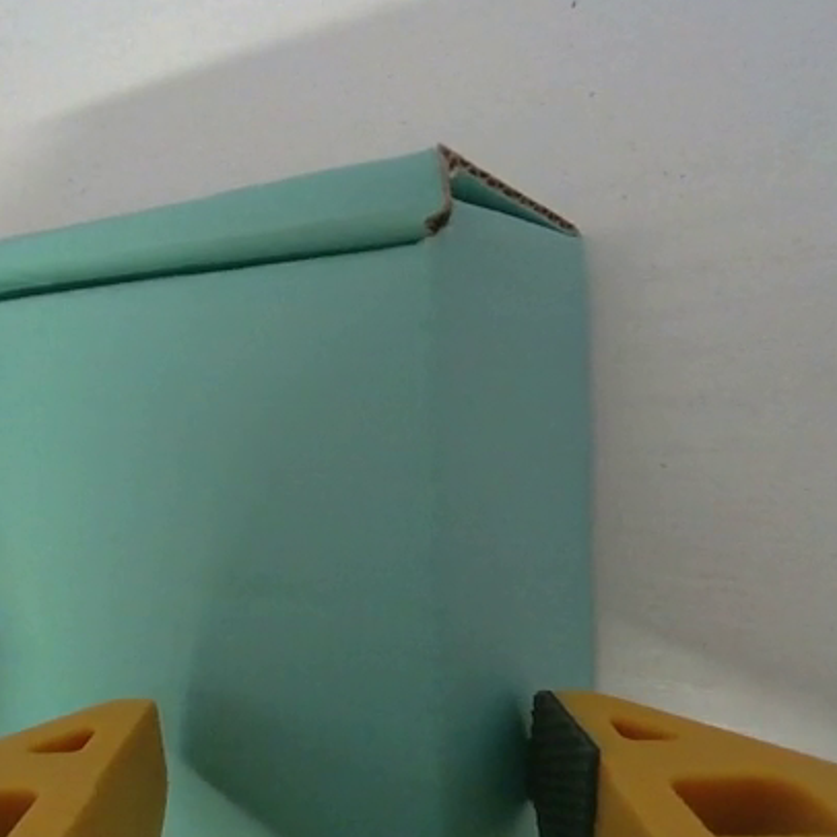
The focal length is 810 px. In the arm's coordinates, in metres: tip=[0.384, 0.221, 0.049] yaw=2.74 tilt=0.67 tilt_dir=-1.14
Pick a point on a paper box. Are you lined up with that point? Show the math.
Paper box: at (227, 518)
Going straight down, the gripper lands at: (363, 739)
Offset right in the image ≈ -0.009 m
Offset up in the image ≈ 0.027 m
Image right, in the arm's axes = (cos(yaw), sin(yaw)) = (cos(2.74), sin(2.74)) = (-0.920, 0.391)
Image up, in the arm's axes = (-sin(yaw), cos(yaw)) = (-0.391, -0.920)
Move = offset right × image right + offset up × image up = -0.009 × (-0.920, 0.391) + 0.027 × (-0.391, -0.920) = (-0.002, -0.028) m
Target = tip + move = (0.384, 0.221) + (-0.002, -0.028) = (0.382, 0.193) m
Distance to move = √((-0.002)² + (-0.028)²) = 0.028 m
Lined up (within 0.02 m)? 0.028 ≥ 0.02, so no
